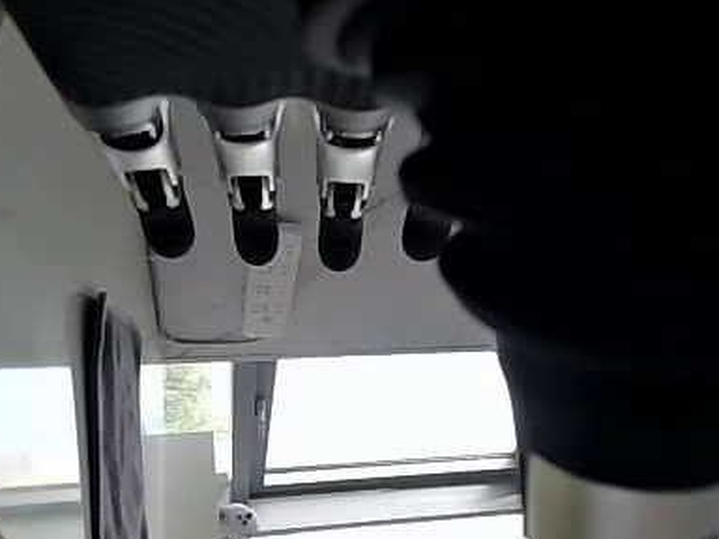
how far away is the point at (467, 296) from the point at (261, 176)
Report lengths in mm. 116
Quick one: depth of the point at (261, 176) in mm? 175
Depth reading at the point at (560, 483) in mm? 73
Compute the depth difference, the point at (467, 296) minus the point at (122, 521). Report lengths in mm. -402
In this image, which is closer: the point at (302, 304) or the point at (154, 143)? point at (154, 143)
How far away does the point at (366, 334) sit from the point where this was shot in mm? 1103
